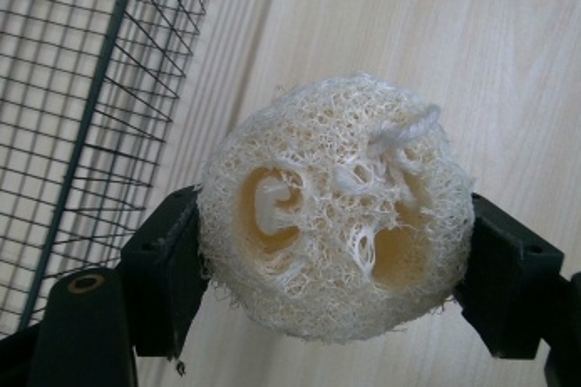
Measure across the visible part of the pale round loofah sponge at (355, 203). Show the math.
Actual span ≈ 6.1 cm
Opposite edges: (211, 273), (453, 157)
Span in the image = √((453 - 211)² + (273 - 157)²) = 268 px
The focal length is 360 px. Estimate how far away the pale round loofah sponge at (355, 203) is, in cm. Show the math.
Distance = focal length × actual span / span in the image = 360 × 6.1 / 268 = 8.2 cm
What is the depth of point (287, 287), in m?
0.08
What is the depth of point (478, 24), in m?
0.20
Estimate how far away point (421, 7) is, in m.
0.21
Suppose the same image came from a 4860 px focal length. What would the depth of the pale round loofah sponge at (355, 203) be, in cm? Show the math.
Distance = focal length × actual span / span in the image = 4860 × 6.1 / 268 = 110.6 cm
